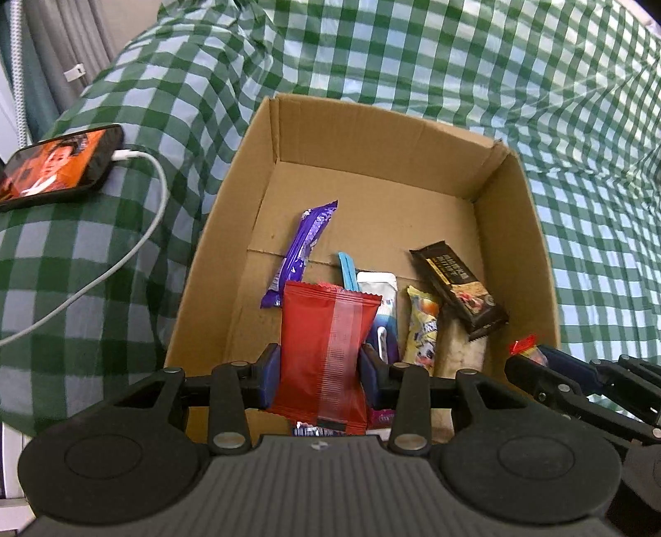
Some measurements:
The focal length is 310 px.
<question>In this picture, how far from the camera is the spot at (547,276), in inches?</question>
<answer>8.6 in</answer>
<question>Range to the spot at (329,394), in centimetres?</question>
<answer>13.8 cm</answer>
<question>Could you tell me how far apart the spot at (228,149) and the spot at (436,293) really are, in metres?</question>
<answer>0.334 m</answer>
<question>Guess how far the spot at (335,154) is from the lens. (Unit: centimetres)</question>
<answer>34.7 cm</answer>
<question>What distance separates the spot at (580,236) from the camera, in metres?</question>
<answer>0.407 m</answer>
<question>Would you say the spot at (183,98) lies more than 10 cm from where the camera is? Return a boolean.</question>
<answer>true</answer>
